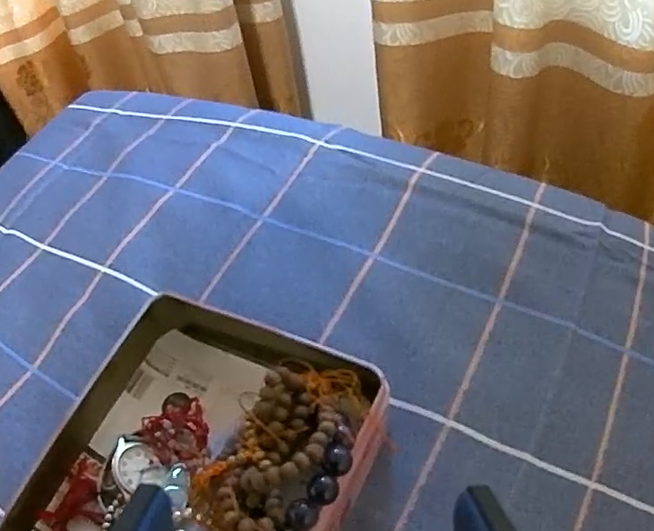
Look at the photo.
Operator: Give me the range from the camera to point (308, 173).
Robot: Approximately 43.1 centimeters
Operator: Let me know whether point (426, 81) is farther from the camera than 100 centimeters.
Robot: No
Operator: Does point (595, 142) sit beyond the 100 centimeters mark from the camera?
Robot: No
Operator: Please identify which of point (579, 471) and point (644, 208) is nearest the camera.
Robot: Point (579, 471)
Operator: Is point (425, 34) less than 30 centimeters away from where the picture was taken?
Robot: No
Operator: How far apart, point to point, are point (644, 208) and point (595, 142)?
Robot: Approximately 16.0 centimeters
Operator: Tell me how far into the scene point (349, 16) sits, measured from the camera.
Robot: Approximately 81.1 centimeters
Operator: Tell me how far it is between point (579, 471) and point (426, 81).
Robot: Approximately 60.1 centimeters
